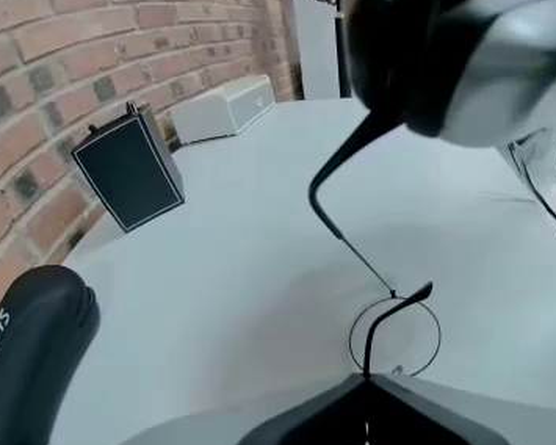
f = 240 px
Nearer to camera: the spot at (334, 110), or the spot at (209, 190)? Answer in a sentence. -> The spot at (209, 190) is nearer.
Measure how far the spot at (209, 190) and the spot at (429, 237) are from each other. Tell me briefly. -> Approximately 26.8 cm.
How far is the spot at (315, 279) from where the picture was taken? Tell me briefly. -> 16.8 cm.
Could you work out the distance between the spot at (332, 242) and the spot at (201, 400)? Tell me briefly. -> Around 14.7 cm.
How far is the spot at (201, 400) from where the picture was taken? Tell me briefly. -> Estimated at 12.5 cm.
Which has the larger depth value, the spot at (433, 207) or the spot at (429, 237)? Answer in a sentence. -> The spot at (433, 207) is the farther one.
how far is it the spot at (315, 279) to the spot at (334, 110)
Answer in a sentence. -> I'd say 45.3 cm.
Checking: how far is the spot at (332, 242) from my camera right now? Tell me briefly. -> Approximately 19.2 cm.
